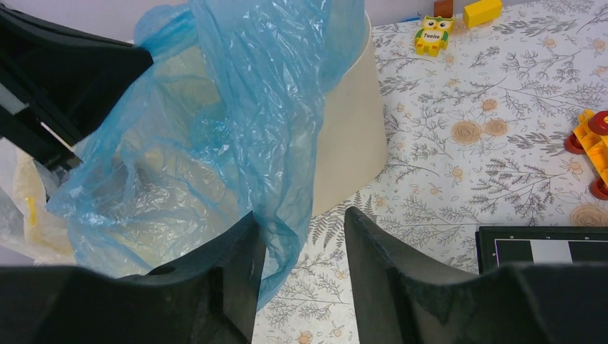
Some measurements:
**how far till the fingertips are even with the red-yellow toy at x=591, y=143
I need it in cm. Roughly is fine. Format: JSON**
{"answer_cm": 19}

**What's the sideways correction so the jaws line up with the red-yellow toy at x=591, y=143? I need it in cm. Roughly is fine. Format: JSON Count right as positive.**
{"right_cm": 35}

